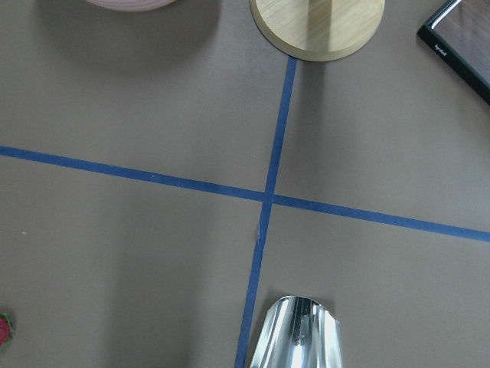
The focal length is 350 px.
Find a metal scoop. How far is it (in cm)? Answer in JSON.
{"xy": [300, 333], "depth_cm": 34.5}
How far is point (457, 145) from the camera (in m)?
0.384
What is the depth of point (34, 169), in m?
0.368
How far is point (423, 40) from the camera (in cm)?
39.4
